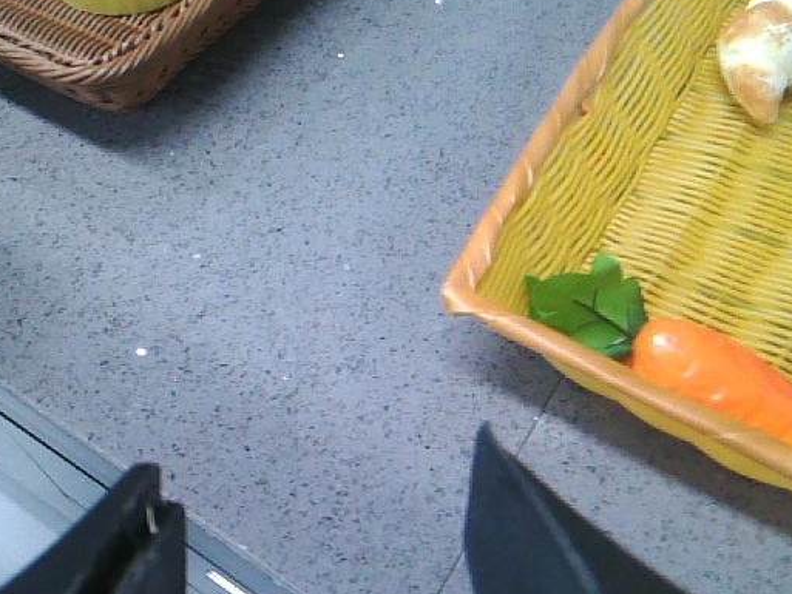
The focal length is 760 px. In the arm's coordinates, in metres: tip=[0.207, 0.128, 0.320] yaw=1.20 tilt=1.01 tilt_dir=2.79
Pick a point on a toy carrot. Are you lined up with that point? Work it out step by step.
Toy carrot: pixel (721, 377)
Where the gripper would land if it went straight down: below the picture
Error right in the picture ≈ 0.155 m
Error up in the picture ≈ 0.115 m
Picture right, in the arm's axes = (cos(yaw), sin(yaw)) = (cos(1.20), sin(1.20)) = (0.362, 0.932)
Picture up, in the arm's axes = (-sin(yaw), cos(yaw)) = (-0.932, 0.362)
Move = error right * picture right + error up * picture up = 0.155 * (0.362, 0.932) + 0.115 * (-0.932, 0.362) = (-0.051, 0.186) m
Target = tip + move = (0.207, 0.128) + (-0.051, 0.186) = (0.156, 0.314) m
Distance to move = sqrt((-0.051)^2 + 0.186^2) = 0.193 m
Lined up (within 0.02 m)? 0.193 >= 0.02, so no
